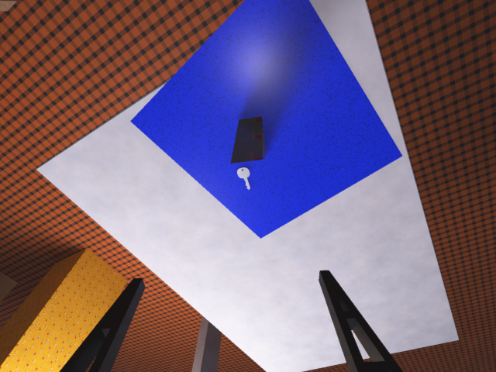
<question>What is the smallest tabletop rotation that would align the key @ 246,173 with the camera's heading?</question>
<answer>18°</answer>
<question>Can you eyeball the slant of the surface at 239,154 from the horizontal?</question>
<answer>90°</answer>
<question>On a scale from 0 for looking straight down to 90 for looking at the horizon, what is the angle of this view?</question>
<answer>33°</answer>
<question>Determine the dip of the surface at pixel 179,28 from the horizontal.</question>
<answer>0°</answer>
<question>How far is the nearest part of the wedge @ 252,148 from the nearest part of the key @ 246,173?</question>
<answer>2.3 cm</answer>
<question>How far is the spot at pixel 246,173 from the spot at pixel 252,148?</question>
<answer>18.3 cm</answer>
